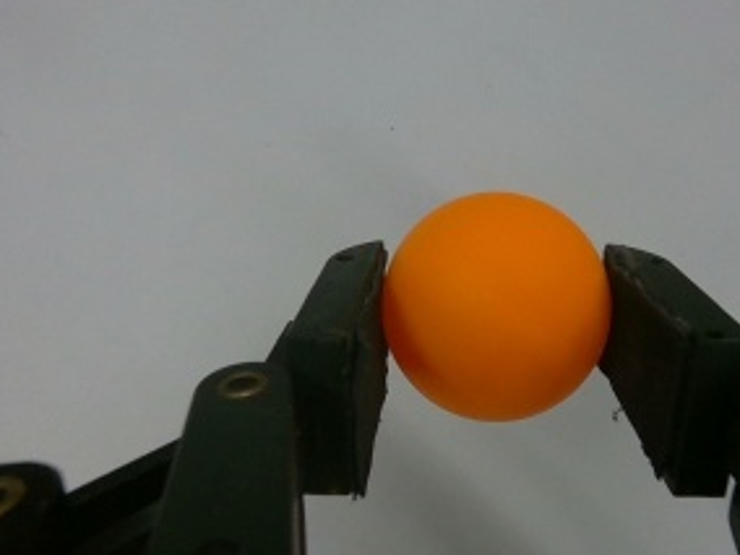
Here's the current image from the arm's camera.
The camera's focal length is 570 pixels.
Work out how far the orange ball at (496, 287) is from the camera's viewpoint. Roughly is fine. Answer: 0.08 meters
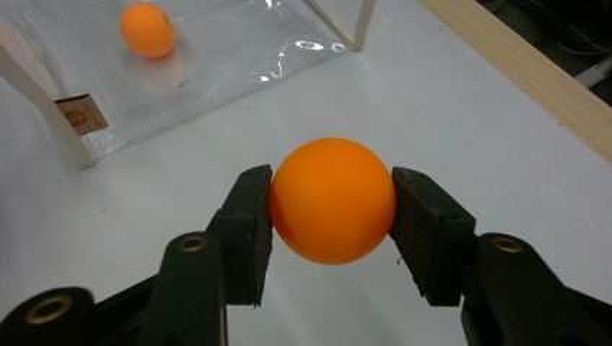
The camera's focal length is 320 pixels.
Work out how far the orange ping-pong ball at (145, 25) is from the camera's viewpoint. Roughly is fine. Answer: 0.24 meters
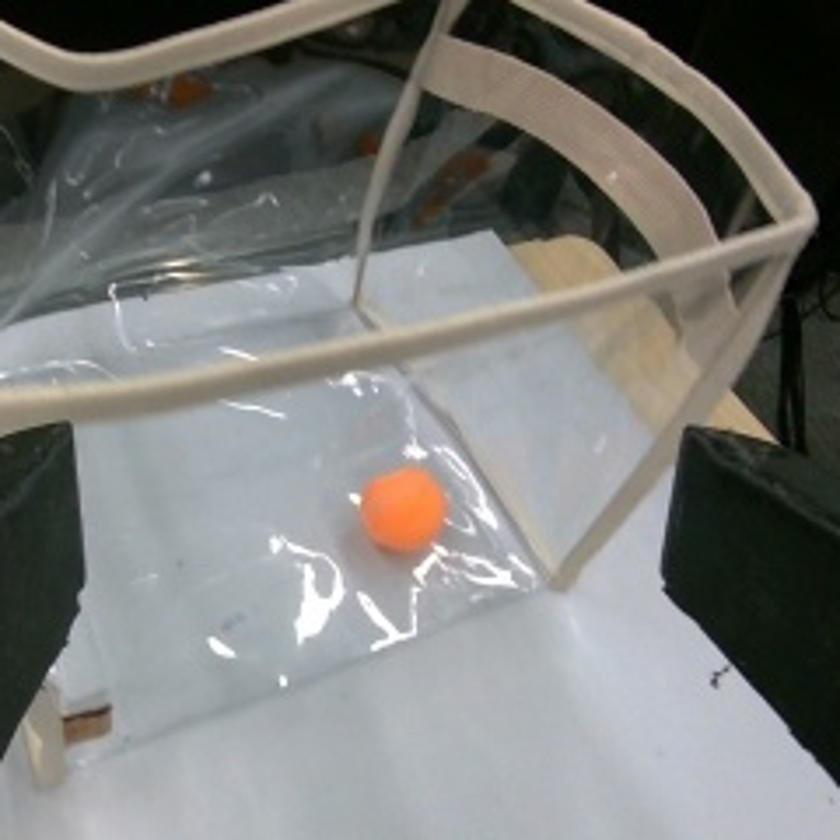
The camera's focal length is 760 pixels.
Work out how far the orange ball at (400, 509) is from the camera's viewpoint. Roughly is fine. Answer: 0.37 meters
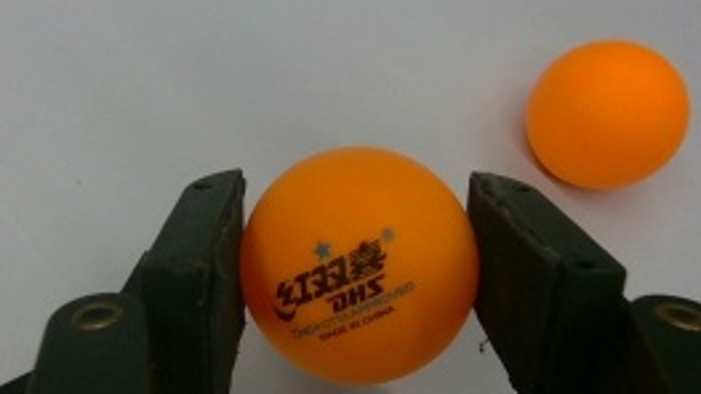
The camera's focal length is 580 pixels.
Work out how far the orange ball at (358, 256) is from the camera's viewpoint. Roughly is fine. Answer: 0.07 meters
